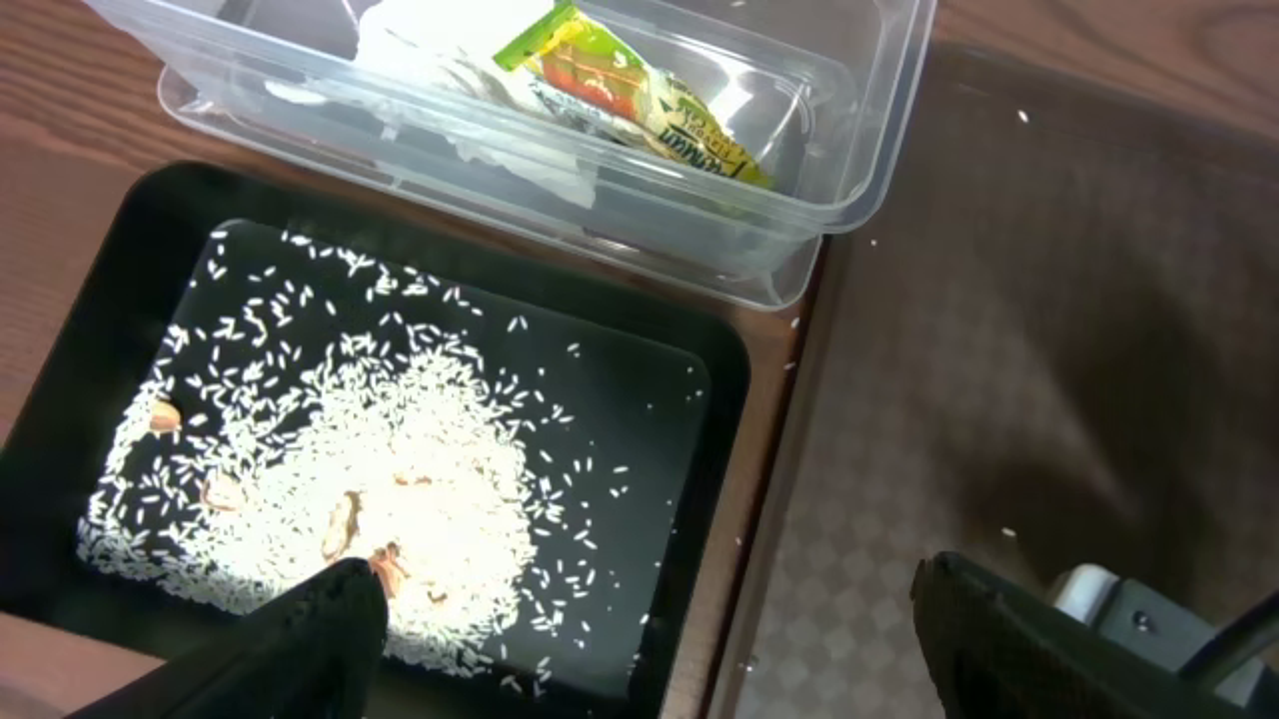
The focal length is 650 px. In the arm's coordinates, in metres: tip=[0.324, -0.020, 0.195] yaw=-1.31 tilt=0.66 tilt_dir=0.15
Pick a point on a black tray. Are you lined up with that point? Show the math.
Black tray: at (660, 358)
Spot straight below the gripper: (604, 524)
Gap right in the image ≈ 0.025 m
Gap up in the image ≈ 0.077 m
Image right, in the arm's axes = (cos(yaw), sin(yaw)) = (cos(-1.31), sin(-1.31)) = (0.258, -0.966)
Image up, in the arm's axes = (-sin(yaw), cos(yaw)) = (0.966, 0.258)
Move = gap right · image right + gap up · image up = 0.025 · (0.258, -0.966) + 0.077 · (0.966, 0.258) = (0.081, -0.004) m
Goal = tip + move = (0.324, -0.020) + (0.081, -0.004) = (0.405, -0.024) m
Length of the move = √(0.081² + (-0.004)²) = 0.081 m
Lined up (within 0.02 m)? 0.081 ≥ 0.02, so no
